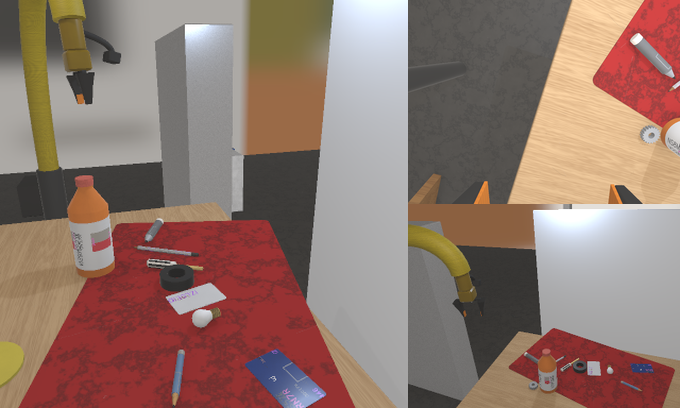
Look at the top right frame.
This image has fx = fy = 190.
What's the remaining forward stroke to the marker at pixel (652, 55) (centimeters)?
27.3 cm.
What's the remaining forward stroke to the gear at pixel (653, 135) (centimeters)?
28.0 cm.
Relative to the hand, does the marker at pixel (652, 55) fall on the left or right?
Right.
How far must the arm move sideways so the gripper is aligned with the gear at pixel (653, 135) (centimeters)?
21.3 cm to the right.
